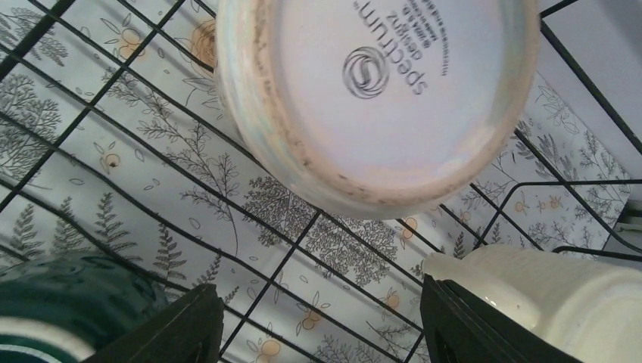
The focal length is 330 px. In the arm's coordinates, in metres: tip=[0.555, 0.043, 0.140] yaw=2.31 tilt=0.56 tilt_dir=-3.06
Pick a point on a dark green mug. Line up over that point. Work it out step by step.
Dark green mug: pixel (60, 303)
Going straight down, the gripper lands at: (264, 234)
Error right in the picture ≈ -0.075 m
Error up in the picture ≈ -0.001 m
Picture right, in the arm's axes = (cos(yaw), sin(yaw)) = (cos(2.31), sin(2.31)) = (-0.674, 0.739)
Picture up, in the arm's axes = (-sin(yaw), cos(yaw)) = (-0.739, -0.674)
Move = error right * picture right + error up * picture up = -0.075 * (-0.674, 0.739) + (-0.001) * (-0.739, -0.674) = (0.051, -0.055) m
Target = tip + move = (0.555, 0.043) + (0.051, -0.055) = (0.606, -0.012) m
Distance to move = sqrt(0.051^2 + (-0.055)^2) = 0.075 m
Lined up already (within 0.02 m)? 0.075 >= 0.02, so no
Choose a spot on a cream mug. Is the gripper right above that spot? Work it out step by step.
Cream mug: pixel (545, 296)
Going straight down, the gripper lands at: (264, 234)
Error right in the picture ≈ 0.126 m
Error up in the picture ≈ -0.026 m
Picture right, in the arm's axes = (cos(yaw), sin(yaw)) = (cos(2.31), sin(2.31)) = (-0.674, 0.739)
Picture up, in the arm's axes = (-sin(yaw), cos(yaw)) = (-0.739, -0.674)
Move = error right * picture right + error up * picture up = 0.126 * (-0.674, 0.739) + (-0.026) * (-0.739, -0.674) = (-0.066, 0.111) m
Target = tip + move = (0.555, 0.043) + (-0.066, 0.111) = (0.489, 0.154) m
Distance to move = sqrt((-0.066)^2 + 0.111^2) = 0.129 m
Lined up (within 0.02 m)? 0.129 >= 0.02, so no
